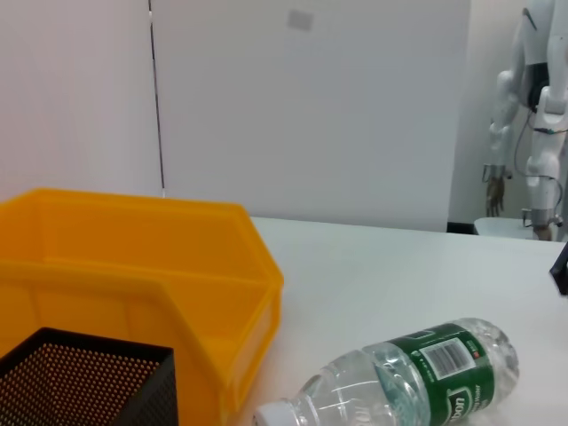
Which of the two, the trash can at [133, 283] or pixel [484, 286], is further from the camera?
Answer: Pixel [484, 286].
Depth ordering question: pixel [478, 32] in front of pixel [335, 290] relative to the camera? (Y/N)
Answer: N.
Farther one, pixel [424, 401] or pixel [417, 114]?
Answer: Pixel [417, 114].
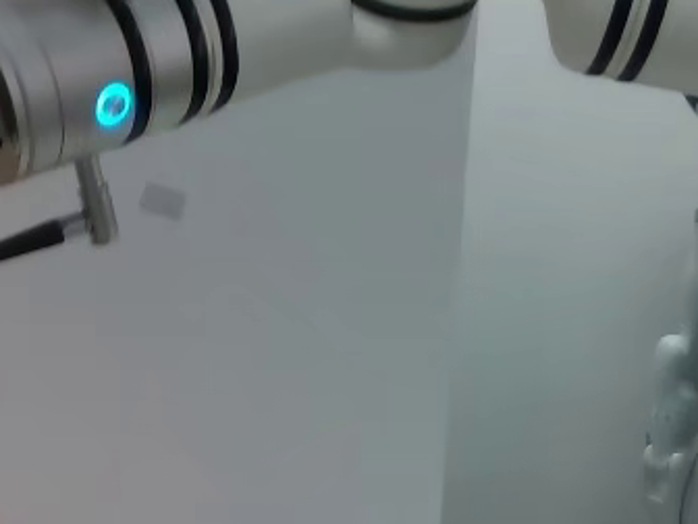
Which of the two, pixel [416, 520] or pixel [580, 416], is further from the camera?
Answer: Pixel [580, 416].
Depth ordering question: pixel [260, 138] in front of pixel [555, 456] relative to the camera? (Y/N)
Answer: Y.
Farther one, pixel [44, 400] or pixel [528, 169]?
Answer: Pixel [528, 169].
